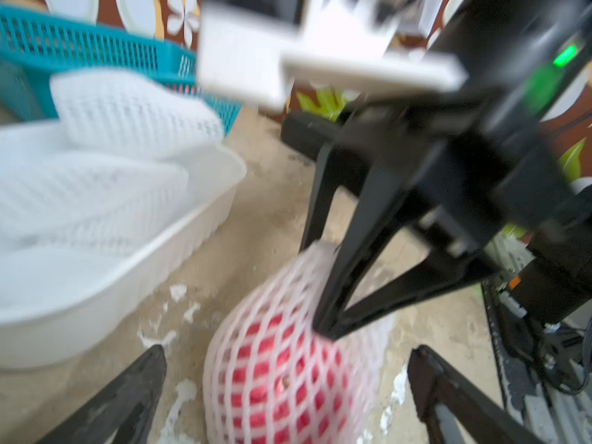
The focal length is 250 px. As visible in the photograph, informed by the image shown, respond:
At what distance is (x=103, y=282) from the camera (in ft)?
0.402

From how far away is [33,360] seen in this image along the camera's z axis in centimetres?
13.0

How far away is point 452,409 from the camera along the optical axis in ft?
0.247

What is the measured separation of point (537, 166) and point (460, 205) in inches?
0.84

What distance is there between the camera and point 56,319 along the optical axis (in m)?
0.112

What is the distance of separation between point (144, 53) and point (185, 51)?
80mm

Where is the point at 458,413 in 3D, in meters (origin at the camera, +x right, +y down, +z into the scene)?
(0.046, 0.051, 0.073)

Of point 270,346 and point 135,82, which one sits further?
point 135,82

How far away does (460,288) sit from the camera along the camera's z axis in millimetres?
107

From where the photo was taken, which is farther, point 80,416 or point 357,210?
point 357,210

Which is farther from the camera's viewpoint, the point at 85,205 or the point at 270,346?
the point at 85,205

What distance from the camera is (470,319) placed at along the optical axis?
308 millimetres

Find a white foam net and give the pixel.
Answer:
(281, 377)

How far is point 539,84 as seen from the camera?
0.089 meters

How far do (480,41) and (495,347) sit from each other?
312 millimetres

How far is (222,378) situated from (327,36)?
5.12 inches

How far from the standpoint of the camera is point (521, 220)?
0.284 feet

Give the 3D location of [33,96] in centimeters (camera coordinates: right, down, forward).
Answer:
(-25.7, -11.5, 23.5)
